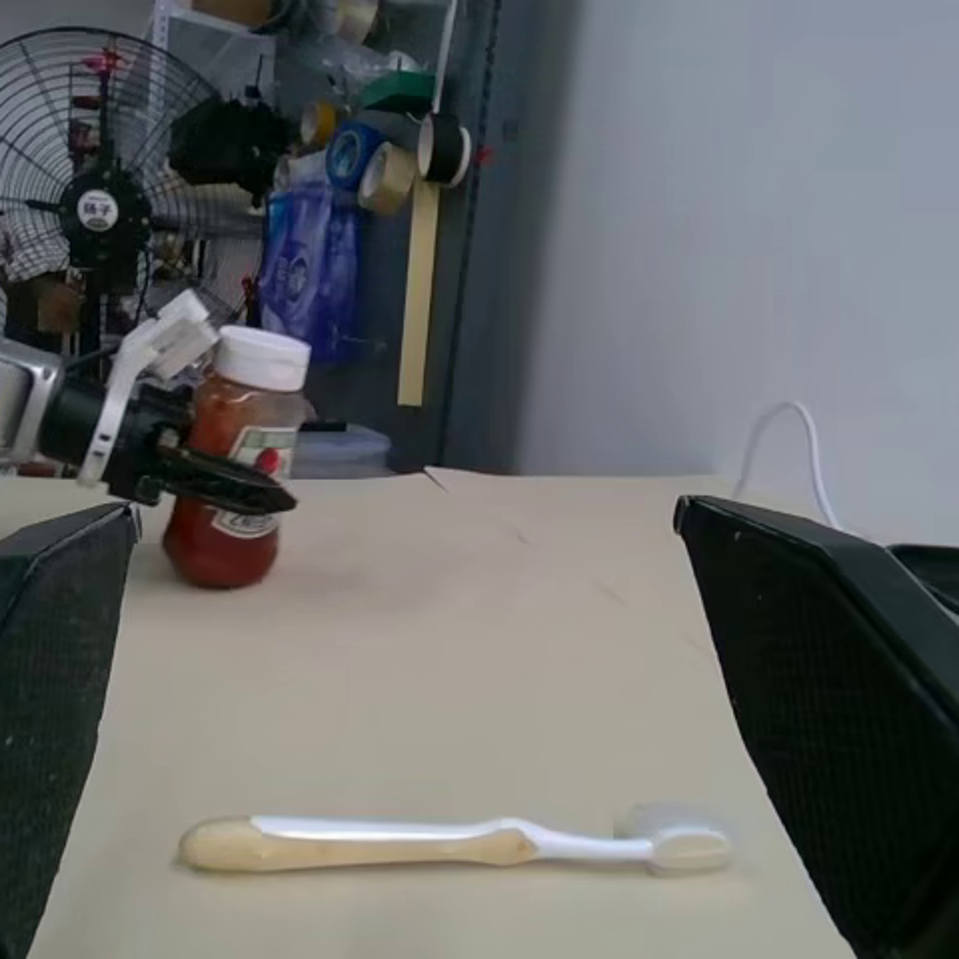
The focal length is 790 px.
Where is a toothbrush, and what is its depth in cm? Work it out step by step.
Position in the image: (672, 840)
Edges: (182, 840), (730, 840)
Size in pixels = 730 - 182 = 548 px
Actual size ≈ 18.7 cm
Distance from the camera = focal length · actual size / size in pixels = 790 · 18.7 / 548 = 27.0 cm
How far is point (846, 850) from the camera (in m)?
0.068
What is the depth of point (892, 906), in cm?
6.3
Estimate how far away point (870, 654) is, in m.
0.065
